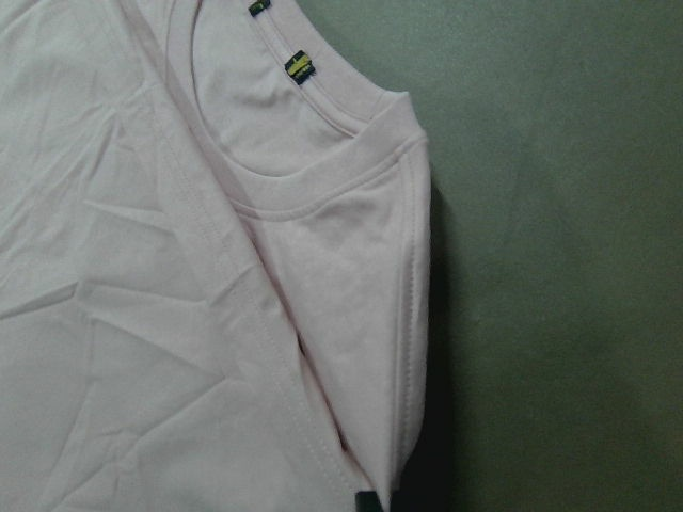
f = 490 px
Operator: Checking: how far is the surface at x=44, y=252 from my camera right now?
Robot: Around 27.8 cm
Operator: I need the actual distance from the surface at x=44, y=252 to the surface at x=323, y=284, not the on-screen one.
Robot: Around 17.5 cm
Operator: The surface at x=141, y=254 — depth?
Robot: Around 25.4 cm
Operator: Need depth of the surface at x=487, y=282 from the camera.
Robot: Around 19.6 cm
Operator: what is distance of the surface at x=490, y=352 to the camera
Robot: Around 19.1 cm
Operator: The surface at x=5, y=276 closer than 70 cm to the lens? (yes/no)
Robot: Yes
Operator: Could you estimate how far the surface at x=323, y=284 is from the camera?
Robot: Around 21.0 cm
